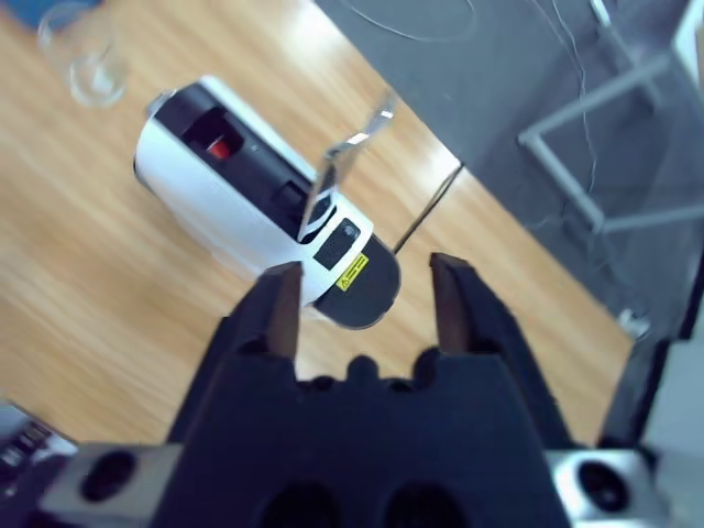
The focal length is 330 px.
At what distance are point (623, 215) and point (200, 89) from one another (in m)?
2.480

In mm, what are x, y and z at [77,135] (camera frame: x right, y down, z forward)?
(-358, -182, 403)

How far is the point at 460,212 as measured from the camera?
611 mm

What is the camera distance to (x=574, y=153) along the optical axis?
189.4cm

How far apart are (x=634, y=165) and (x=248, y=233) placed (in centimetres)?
271.9

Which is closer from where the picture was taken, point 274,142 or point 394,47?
point 274,142

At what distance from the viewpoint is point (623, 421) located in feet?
5.823

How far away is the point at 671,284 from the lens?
2091 millimetres

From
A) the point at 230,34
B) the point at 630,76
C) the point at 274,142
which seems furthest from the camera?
the point at 630,76

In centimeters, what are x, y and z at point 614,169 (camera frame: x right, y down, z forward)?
(158.0, -68.6, 201.8)

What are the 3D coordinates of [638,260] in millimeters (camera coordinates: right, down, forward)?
(1701, -120, 1982)

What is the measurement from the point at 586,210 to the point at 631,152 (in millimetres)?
773

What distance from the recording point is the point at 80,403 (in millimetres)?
381

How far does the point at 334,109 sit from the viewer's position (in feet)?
1.770

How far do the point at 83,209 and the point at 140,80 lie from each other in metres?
0.191

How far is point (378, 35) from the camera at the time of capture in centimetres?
145.2

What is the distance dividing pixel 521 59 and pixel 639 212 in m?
1.227

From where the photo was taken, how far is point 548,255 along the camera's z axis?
68.3cm

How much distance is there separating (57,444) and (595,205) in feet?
7.876

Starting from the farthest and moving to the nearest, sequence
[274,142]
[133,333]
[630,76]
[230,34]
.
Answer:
[630,76]
[230,34]
[133,333]
[274,142]

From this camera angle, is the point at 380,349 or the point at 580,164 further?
the point at 580,164

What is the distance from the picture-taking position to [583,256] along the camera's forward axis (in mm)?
1801

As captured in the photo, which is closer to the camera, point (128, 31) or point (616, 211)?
point (128, 31)
